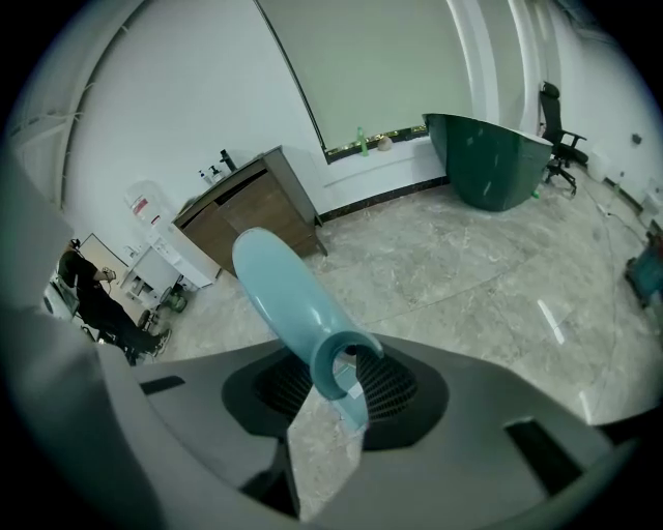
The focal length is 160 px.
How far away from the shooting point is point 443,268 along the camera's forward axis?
0.768 metres

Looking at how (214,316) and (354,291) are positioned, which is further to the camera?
(214,316)

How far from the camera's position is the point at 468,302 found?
604mm

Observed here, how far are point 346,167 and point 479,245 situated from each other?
1094 millimetres

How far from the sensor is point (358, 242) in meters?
1.137

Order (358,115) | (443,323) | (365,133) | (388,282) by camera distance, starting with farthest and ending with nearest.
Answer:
(365,133) > (358,115) > (388,282) > (443,323)

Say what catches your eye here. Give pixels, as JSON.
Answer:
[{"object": "grip", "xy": [279, 290]}]

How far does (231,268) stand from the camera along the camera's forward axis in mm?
1129

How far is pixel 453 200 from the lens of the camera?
1094 mm

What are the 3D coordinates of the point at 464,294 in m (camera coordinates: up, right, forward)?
(-0.171, 0.646, 0.636)

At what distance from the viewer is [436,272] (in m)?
0.769

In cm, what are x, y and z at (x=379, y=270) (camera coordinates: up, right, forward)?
(-6.4, 27.2, 91.2)

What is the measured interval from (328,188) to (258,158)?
0.705 metres

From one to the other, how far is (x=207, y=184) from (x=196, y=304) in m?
1.274

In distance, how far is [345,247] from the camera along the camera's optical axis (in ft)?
3.766

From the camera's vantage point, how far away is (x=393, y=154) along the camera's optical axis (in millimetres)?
1084

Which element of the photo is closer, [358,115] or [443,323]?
[443,323]

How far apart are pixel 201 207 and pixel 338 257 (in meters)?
0.949
